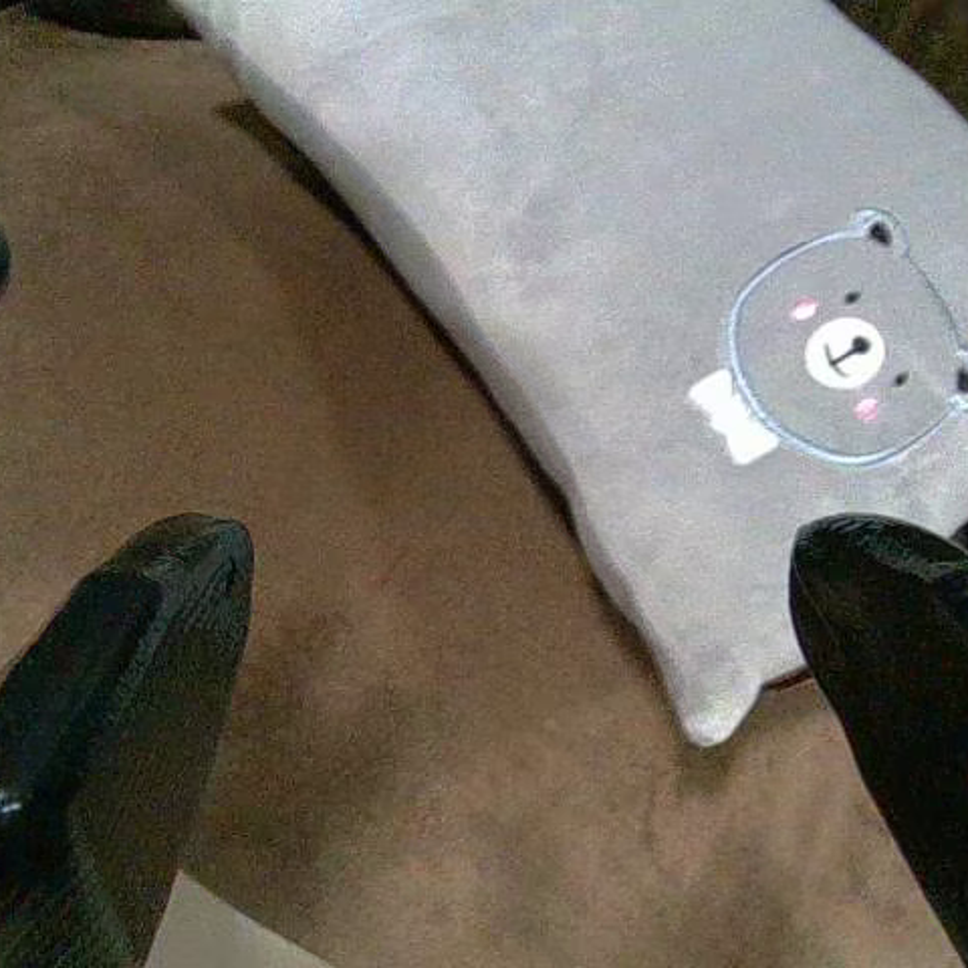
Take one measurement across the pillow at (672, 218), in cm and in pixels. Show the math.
Actual span ≈ 17.8 cm
Endpoints: (469, 359), (898, 64)
Apparent span = √((898 − 469)² + (359 − 64)²) = 521 px
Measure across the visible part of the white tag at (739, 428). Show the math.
Actual span ≈ 2.6 cm
Endpoints: (704, 380), (760, 457)
Apparent span = √((760 − 704)² + (457 − 380)²) = 95 px
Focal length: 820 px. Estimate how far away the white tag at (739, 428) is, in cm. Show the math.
Depth = focal length × actual span / apparent span = 820 × 2.6 / 95 = 22.4 cm
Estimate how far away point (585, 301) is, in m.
0.248
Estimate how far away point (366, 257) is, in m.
0.391
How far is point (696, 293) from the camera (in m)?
0.237
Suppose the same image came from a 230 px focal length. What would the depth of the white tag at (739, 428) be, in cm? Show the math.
Depth = focal length × actual span / apparent span = 230 × 2.6 / 95 = 6.3 cm
